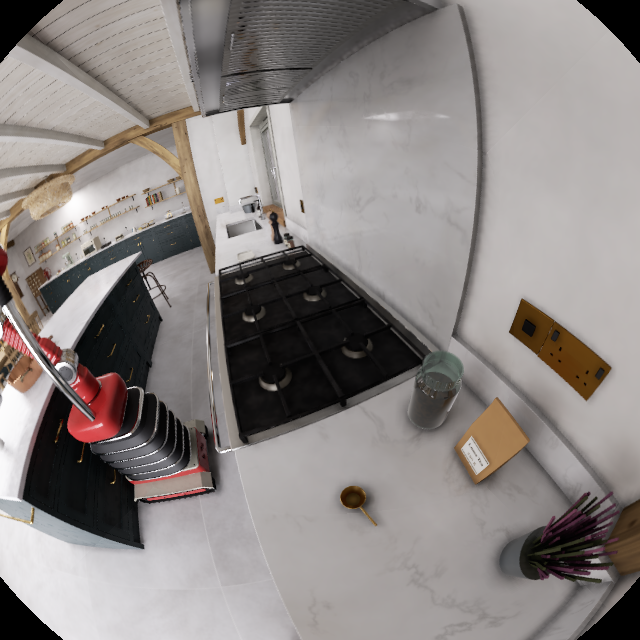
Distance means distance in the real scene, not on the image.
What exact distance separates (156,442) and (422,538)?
1.16 m

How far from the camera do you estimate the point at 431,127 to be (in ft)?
1.25

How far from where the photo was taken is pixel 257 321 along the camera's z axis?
862 mm

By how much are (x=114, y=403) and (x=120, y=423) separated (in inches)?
3.64

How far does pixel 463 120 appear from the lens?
30.5 centimetres

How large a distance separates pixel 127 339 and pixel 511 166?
2.61m

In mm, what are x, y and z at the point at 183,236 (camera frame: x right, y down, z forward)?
(-3265, -1997, 5063)

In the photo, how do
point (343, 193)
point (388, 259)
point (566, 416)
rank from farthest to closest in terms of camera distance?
1. point (343, 193)
2. point (388, 259)
3. point (566, 416)

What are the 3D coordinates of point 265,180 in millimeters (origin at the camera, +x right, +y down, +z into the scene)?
(-648, -1659, 2572)

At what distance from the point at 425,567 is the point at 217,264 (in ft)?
5.60

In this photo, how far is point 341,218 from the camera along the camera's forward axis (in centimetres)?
96.8

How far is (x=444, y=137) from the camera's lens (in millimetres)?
368

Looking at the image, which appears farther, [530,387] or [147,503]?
[147,503]

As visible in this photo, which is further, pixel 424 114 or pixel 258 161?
pixel 258 161

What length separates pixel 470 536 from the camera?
276mm

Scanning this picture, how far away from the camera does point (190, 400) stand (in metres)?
1.75

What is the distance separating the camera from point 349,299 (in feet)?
3.20

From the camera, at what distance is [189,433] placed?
123.4 cm

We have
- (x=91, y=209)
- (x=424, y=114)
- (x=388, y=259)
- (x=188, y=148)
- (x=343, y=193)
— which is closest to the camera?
(x=424, y=114)

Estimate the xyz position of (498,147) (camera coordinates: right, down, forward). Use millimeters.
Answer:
(323, -313, 286)

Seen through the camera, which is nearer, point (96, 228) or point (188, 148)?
point (188, 148)

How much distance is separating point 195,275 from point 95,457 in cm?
350.4

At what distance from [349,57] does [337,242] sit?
79.0 centimetres
